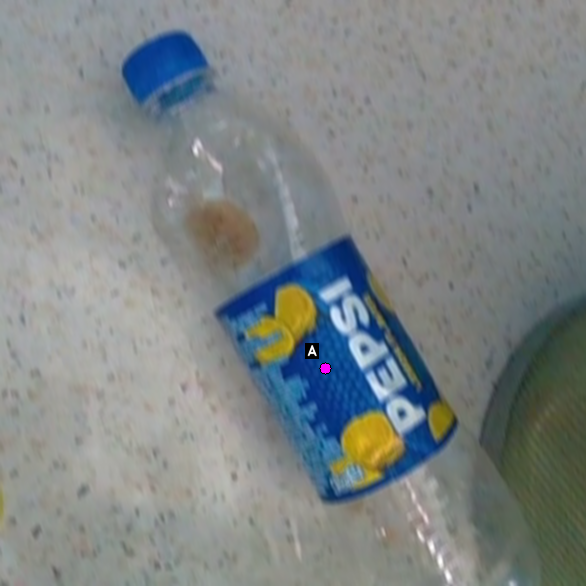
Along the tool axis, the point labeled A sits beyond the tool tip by four inches.
